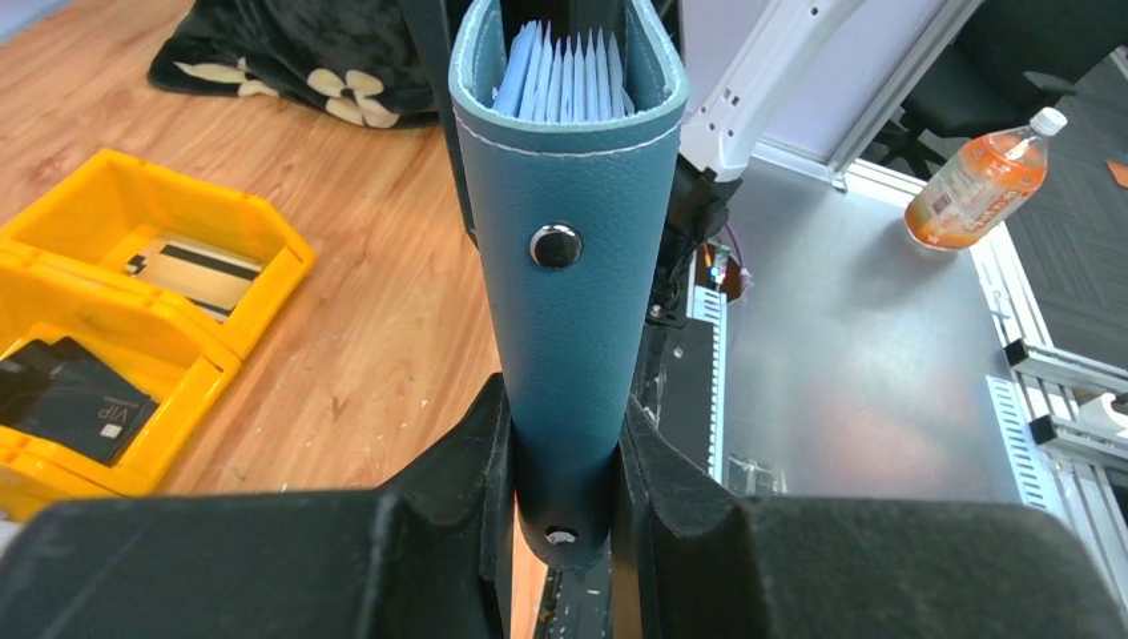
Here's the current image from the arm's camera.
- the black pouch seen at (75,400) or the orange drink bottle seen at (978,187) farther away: the orange drink bottle
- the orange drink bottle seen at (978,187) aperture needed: 10.6 centimetres
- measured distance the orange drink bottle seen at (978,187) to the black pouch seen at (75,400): 95.7 centimetres
